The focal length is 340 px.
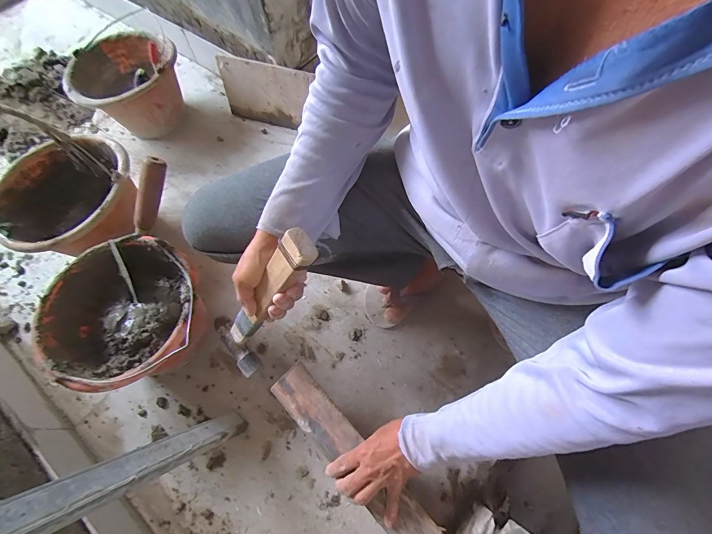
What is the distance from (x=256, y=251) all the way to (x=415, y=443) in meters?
0.31

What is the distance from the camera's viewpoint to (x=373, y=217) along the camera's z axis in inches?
17.69

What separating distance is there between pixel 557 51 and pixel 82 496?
481 mm

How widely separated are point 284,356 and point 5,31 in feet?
4.06

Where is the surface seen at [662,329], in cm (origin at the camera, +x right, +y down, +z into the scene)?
(18.3, 3.7, 20.1)

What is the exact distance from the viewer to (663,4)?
0.13m

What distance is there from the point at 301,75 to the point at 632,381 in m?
0.81

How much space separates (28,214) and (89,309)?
0.23 m

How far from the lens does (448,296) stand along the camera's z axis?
2.193ft

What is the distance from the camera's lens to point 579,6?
0.15 meters

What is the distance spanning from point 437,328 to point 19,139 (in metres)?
1.07

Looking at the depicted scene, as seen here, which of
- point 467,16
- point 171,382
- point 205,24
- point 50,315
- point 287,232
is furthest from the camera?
point 205,24

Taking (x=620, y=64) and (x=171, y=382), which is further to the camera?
(x=171, y=382)

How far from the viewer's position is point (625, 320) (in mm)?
231

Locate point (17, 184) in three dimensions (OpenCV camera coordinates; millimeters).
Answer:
(-606, -148, 604)

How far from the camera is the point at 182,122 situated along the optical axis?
871 mm

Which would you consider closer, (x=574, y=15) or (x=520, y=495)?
(x=574, y=15)

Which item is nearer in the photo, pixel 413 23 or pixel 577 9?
pixel 577 9

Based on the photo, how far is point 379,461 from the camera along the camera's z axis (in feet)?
1.45

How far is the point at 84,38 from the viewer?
1.09 metres

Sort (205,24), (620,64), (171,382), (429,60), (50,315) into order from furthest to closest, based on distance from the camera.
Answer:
(205,24), (171,382), (50,315), (429,60), (620,64)

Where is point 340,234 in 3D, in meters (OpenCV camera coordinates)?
(-0.020, -0.043, 0.447)

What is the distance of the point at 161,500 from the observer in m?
0.54
